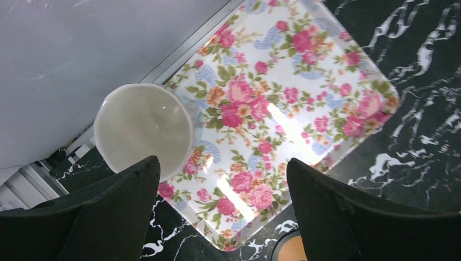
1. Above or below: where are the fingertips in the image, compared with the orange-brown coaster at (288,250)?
The fingertips appear above the orange-brown coaster at (288,250) in the image.
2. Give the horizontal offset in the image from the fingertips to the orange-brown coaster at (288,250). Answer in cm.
Just about 8.9 centimeters to the right.
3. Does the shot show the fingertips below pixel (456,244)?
No.
